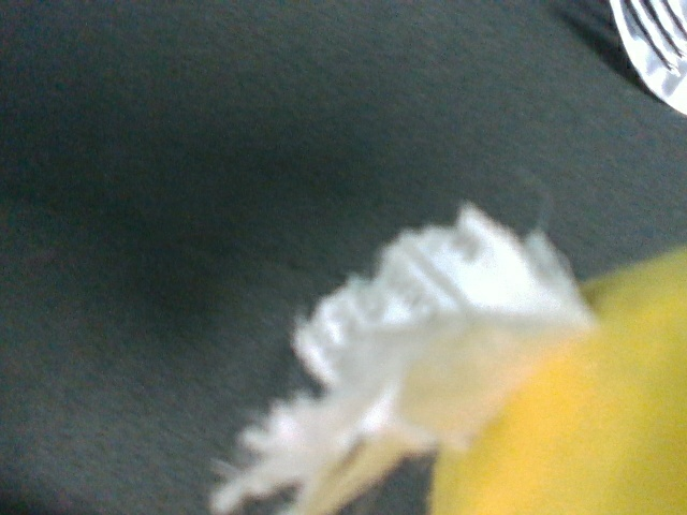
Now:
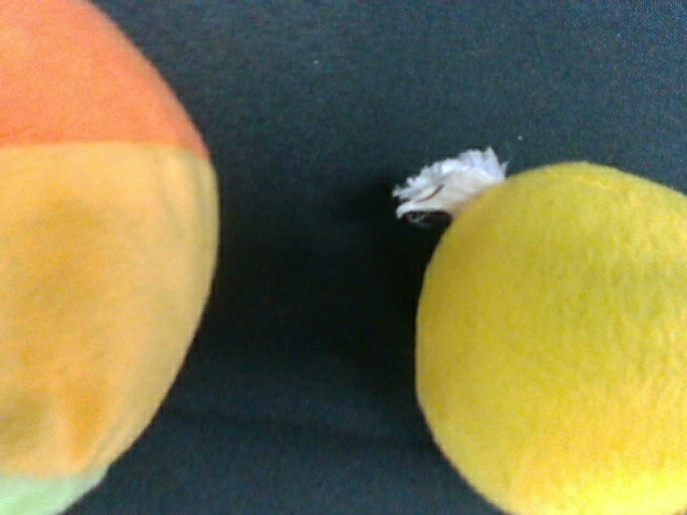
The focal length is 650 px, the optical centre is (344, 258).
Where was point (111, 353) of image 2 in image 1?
out of view
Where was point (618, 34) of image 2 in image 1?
out of view
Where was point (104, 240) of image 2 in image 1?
out of view
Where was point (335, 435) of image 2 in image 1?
out of view
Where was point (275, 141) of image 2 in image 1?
out of view
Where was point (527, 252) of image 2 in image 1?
out of view
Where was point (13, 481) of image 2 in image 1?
out of view
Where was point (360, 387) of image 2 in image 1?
out of view
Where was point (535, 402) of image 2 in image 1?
out of view
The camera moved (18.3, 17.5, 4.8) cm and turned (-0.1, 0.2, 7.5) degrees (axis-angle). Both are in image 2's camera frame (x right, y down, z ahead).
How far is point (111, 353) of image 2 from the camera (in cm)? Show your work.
Match in image 1: out of view, so can't triangulate
Depth by eye ≈ 9.6 cm
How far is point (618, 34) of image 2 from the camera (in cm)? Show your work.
Match in image 1: out of view, so can't triangulate
Depth by eye ≈ 15.7 cm
